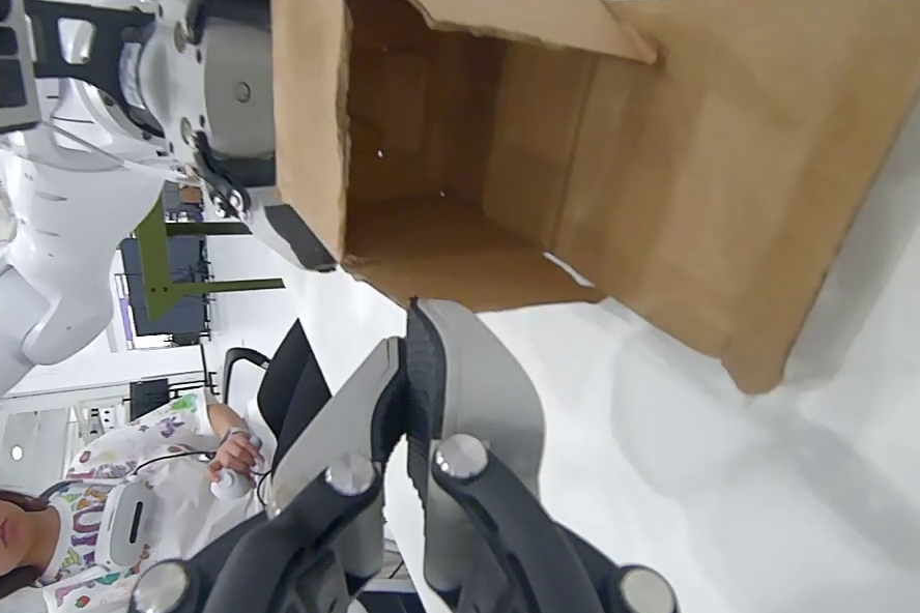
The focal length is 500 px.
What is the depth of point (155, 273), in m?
1.045
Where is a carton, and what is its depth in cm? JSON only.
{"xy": [500, 148], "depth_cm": 18.5}
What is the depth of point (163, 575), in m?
0.070
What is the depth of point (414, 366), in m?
0.114
